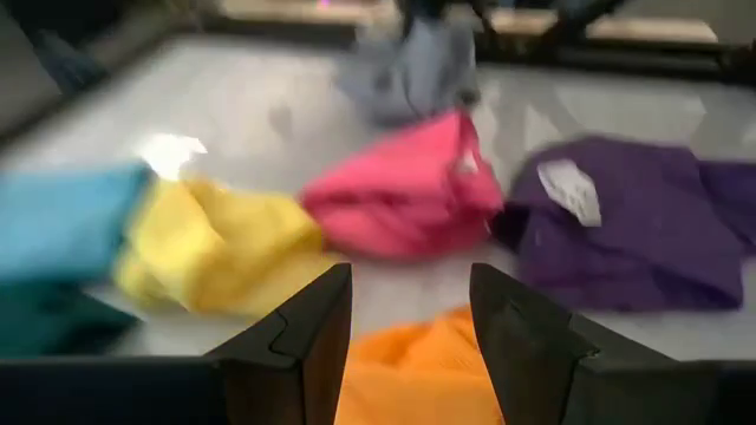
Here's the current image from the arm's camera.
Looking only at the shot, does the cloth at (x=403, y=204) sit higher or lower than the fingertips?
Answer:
higher
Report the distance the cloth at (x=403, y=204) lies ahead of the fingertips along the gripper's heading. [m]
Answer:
about 0.146 m
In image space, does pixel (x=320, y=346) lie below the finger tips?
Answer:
yes
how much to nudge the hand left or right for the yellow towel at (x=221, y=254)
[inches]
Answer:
left: 3.9 in
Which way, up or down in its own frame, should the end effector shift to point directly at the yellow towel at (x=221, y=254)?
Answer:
down
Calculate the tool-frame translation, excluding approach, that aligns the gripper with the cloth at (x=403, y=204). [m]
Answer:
right: 0.004 m; down: 0.025 m
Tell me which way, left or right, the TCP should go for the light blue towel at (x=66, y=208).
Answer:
left
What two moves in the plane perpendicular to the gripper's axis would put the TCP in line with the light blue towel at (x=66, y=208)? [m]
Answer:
left: 0.238 m; down: 0.033 m
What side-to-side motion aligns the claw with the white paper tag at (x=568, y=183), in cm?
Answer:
right: 11.6 cm
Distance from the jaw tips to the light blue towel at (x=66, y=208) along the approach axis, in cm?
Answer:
about 16.2 cm
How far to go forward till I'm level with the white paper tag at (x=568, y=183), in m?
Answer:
about 0.154 m
